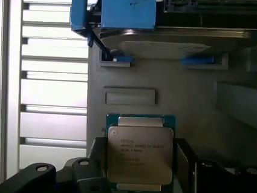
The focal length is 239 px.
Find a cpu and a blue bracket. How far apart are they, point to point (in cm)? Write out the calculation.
Cpu: at (139, 150), depth ≈ 14.0 cm
Blue bracket: at (129, 8), depth ≈ 11.2 cm
Difference across the image ≈ 7.6 cm
Depth difference = 14.0 - 11.2 = 2.8 cm
Straight-line distance = sqrt(difference across the image^2 + depth difference^2) = sqrt(7.6^2 + 2.8^2) = 8.1 cm
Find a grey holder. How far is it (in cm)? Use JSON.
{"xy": [181, 94], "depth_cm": 26.5}
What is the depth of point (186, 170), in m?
0.115
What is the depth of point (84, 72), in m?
0.276
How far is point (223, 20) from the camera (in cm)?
11.6
